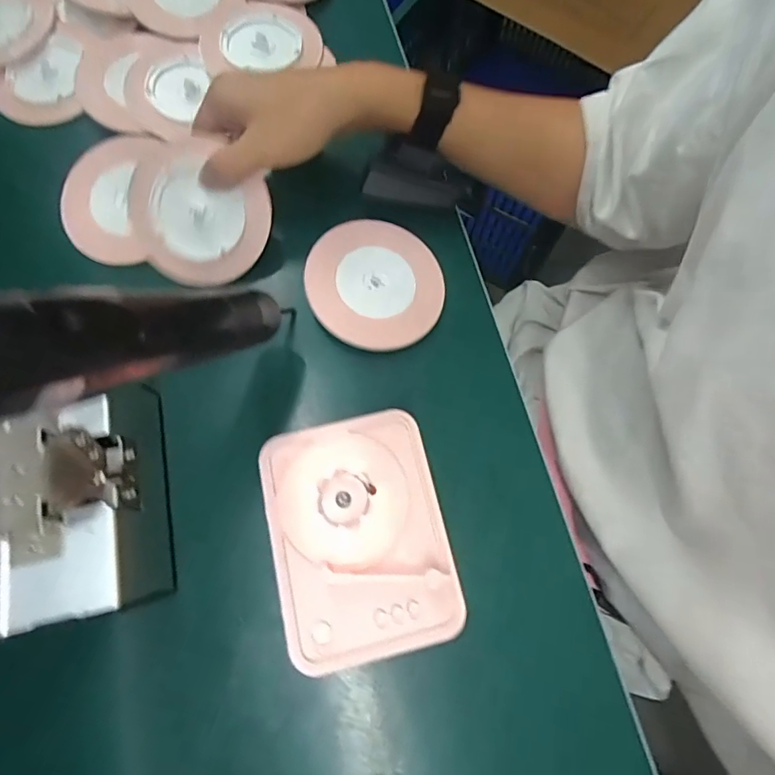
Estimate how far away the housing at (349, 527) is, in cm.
29.6
